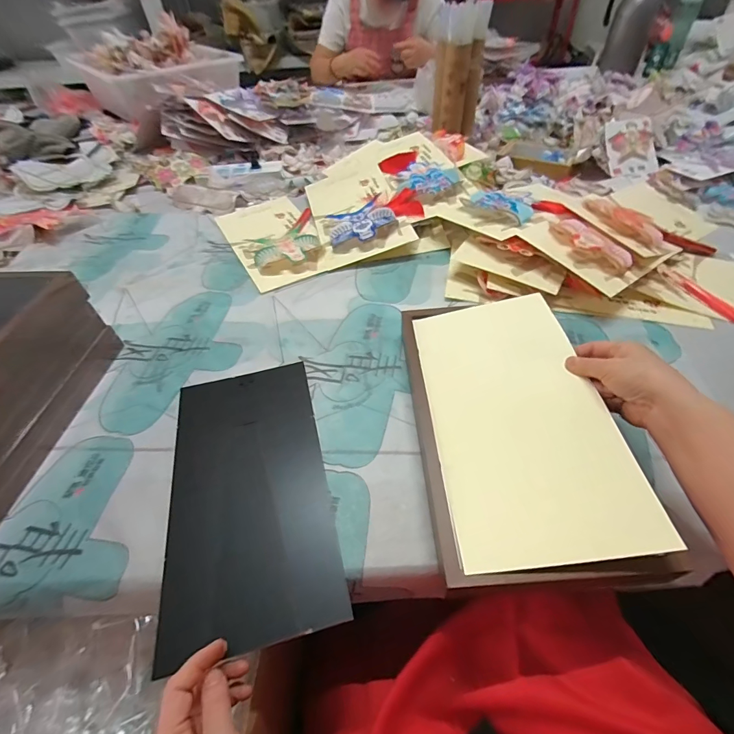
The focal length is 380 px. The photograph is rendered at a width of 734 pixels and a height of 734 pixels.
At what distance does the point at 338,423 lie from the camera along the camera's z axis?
0.481m

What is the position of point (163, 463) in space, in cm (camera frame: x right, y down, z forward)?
(-24.0, 11.5, 45.2)

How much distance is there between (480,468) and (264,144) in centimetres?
106.8

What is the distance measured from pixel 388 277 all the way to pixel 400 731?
594 millimetres

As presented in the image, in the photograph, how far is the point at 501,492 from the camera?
36.6cm

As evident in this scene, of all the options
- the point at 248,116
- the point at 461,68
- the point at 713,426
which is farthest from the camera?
the point at 248,116

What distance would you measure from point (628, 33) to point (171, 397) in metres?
1.991

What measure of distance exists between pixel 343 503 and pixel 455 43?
3.439ft

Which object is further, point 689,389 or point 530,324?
point 530,324

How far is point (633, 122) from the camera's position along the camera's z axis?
0.939m

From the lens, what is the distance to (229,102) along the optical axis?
1.008 m

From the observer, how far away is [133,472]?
45.2cm

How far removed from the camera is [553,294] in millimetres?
585

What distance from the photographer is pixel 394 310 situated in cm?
61.4

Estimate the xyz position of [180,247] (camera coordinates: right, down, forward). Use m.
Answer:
(-0.391, -0.251, 0.802)

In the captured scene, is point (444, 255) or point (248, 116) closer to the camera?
point (444, 255)

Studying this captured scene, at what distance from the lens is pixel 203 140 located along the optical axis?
1.063 meters

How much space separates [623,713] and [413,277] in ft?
1.925

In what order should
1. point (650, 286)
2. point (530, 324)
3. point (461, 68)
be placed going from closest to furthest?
point (530, 324), point (650, 286), point (461, 68)

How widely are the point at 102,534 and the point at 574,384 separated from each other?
529mm

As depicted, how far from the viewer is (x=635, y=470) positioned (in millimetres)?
346

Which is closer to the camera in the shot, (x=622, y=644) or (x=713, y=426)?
(x=713, y=426)

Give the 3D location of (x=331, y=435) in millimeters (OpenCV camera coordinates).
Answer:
(-43, 84, 470)
